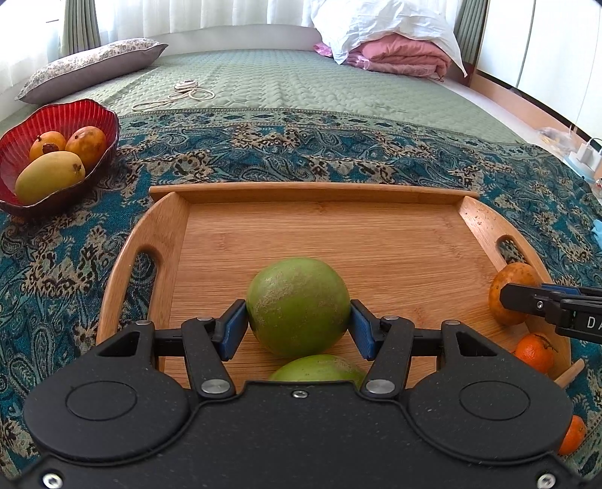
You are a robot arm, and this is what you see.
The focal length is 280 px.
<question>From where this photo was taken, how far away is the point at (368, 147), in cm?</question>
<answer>40.3 centimetres.</answer>
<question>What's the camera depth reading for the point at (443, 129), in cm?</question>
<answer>54.2 centimetres.</answer>
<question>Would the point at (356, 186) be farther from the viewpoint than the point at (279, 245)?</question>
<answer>Yes.</answer>
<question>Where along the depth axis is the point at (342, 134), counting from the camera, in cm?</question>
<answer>42.0 centimetres.</answer>
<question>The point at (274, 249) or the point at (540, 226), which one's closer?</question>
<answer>The point at (274, 249).</answer>
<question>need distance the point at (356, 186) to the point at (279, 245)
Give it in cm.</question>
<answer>10.5 centimetres.</answer>
